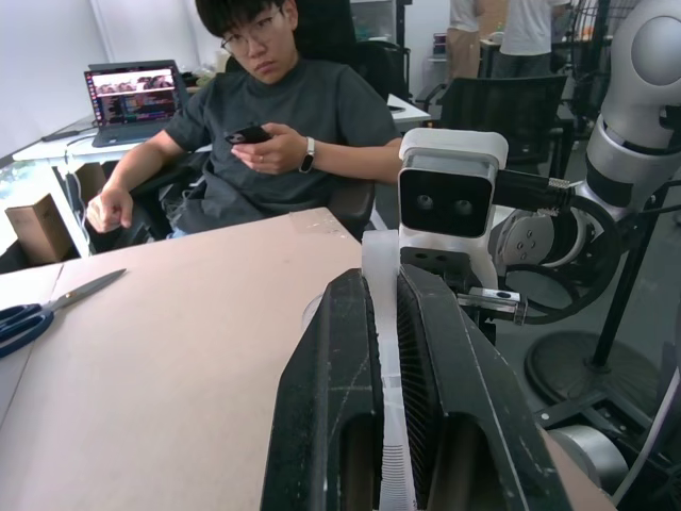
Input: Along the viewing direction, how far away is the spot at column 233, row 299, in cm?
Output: roughly 48.0 cm
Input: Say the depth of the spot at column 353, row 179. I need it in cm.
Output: roughly 93.2 cm
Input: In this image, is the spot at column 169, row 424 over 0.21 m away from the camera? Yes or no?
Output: yes
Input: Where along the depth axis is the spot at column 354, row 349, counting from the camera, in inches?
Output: roughly 2.6 in
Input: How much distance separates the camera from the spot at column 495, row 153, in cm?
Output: roughly 19.1 cm
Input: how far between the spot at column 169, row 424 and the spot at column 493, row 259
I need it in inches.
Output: roughly 11.0 in
